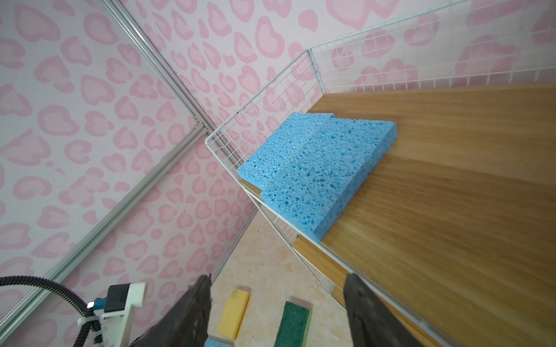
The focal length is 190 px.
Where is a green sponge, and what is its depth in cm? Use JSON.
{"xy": [296, 317], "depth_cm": 49.2}
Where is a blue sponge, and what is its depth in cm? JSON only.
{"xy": [282, 145], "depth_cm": 24.5}
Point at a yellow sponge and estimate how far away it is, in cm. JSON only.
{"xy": [234, 310], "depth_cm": 59.2}
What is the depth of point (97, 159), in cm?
54.4
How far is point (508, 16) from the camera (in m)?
0.227
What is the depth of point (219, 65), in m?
0.524
